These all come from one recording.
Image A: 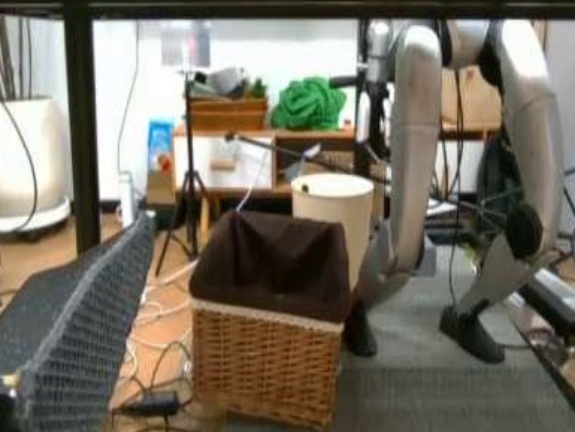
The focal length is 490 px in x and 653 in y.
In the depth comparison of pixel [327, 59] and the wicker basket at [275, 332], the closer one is the wicker basket at [275, 332].
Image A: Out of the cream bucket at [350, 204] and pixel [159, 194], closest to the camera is the cream bucket at [350, 204].
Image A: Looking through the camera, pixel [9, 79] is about 241 centimetres away.
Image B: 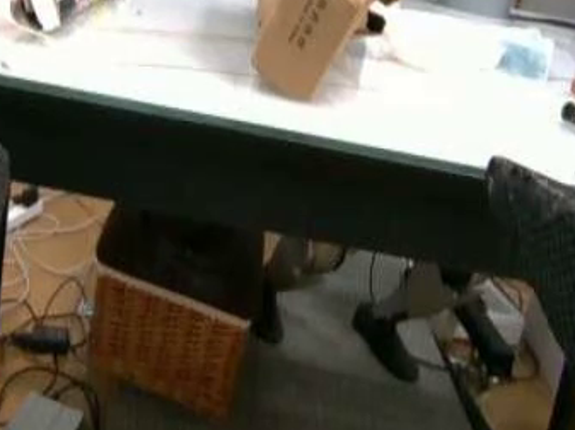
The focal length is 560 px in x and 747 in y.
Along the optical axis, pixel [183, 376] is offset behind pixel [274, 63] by 80 centimetres.
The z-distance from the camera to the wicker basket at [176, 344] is 107 centimetres.
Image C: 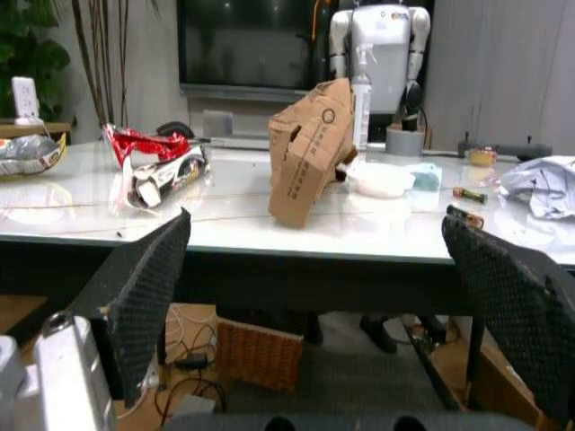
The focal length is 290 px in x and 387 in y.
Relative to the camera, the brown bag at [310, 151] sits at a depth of 26 centimetres.
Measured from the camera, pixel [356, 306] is 26 centimetres away.
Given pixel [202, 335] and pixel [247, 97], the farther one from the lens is pixel [247, 97].
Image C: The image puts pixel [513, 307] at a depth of 9 centimetres.
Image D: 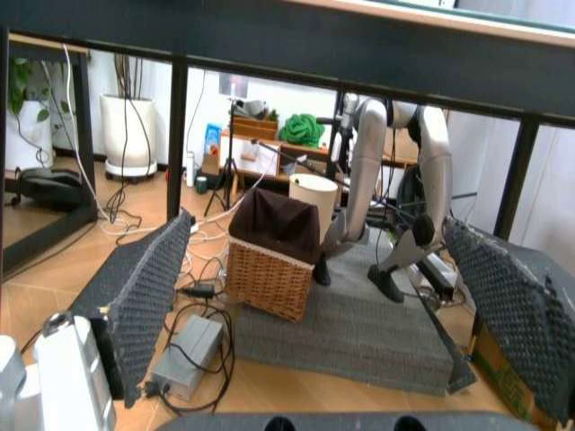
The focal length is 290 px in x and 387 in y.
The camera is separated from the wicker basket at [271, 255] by 100 centimetres.
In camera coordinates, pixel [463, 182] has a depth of 191 centimetres.
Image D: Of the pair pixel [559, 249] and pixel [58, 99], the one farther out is pixel [58, 99].
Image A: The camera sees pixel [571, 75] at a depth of 194 centimetres.
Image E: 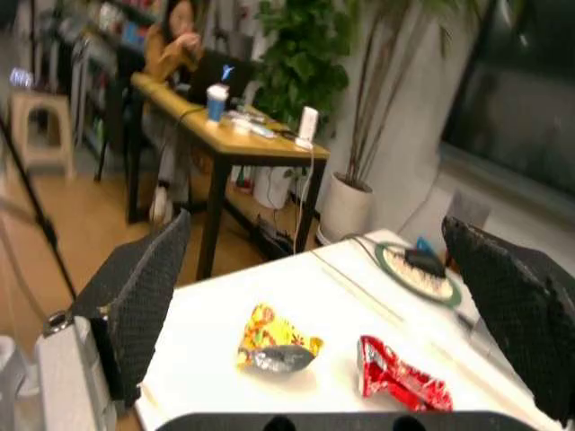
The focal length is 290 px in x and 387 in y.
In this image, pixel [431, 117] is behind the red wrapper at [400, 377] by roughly 195 centimetres.
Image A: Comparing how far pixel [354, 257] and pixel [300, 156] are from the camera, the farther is pixel [300, 156].
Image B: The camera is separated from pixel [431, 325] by 163 centimetres.
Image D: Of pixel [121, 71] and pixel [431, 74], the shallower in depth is pixel [431, 74].
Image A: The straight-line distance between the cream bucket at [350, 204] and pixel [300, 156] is 84 centimetres.
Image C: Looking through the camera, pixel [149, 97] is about 253 centimetres away.
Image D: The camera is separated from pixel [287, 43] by 24 centimetres.
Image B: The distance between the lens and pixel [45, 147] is 26 centimetres.
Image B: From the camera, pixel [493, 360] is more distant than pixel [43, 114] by 125 centimetres.
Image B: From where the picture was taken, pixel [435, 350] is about 151 centimetres away.
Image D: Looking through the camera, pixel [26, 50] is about 119 centimetres away.
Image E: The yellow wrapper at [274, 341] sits 35 centimetres from the camera.
